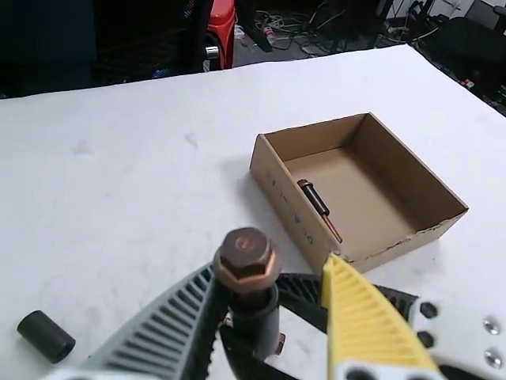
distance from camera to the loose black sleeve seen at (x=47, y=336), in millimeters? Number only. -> 235
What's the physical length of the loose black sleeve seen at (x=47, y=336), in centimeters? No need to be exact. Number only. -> 4
